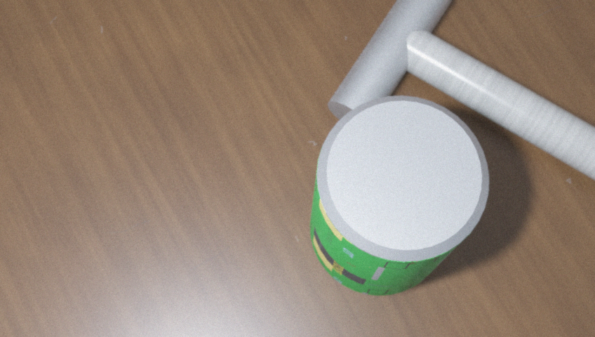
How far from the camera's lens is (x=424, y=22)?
470 millimetres

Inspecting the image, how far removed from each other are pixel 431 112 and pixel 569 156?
0.130m

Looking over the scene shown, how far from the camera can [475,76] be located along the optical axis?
0.460m

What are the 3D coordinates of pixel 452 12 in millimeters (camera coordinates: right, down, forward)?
(93, -93, 499)

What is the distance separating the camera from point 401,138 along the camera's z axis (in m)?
0.359

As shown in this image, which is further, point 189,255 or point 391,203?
point 189,255

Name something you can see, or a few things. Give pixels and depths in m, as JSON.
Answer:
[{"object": "can", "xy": [395, 193], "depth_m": 0.352}]

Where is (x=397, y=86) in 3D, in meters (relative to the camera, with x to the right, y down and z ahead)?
(0.058, -0.048, 0.485)

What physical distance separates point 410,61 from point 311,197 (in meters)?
0.094

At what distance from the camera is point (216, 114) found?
47.8cm

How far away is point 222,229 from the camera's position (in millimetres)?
459

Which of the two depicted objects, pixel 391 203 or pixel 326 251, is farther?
pixel 326 251

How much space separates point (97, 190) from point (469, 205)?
215 mm

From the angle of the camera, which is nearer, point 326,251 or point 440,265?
point 326,251

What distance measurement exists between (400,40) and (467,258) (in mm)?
126

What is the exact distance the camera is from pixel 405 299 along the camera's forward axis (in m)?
0.449

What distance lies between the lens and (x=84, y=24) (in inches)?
19.41

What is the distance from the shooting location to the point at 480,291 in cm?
45.1
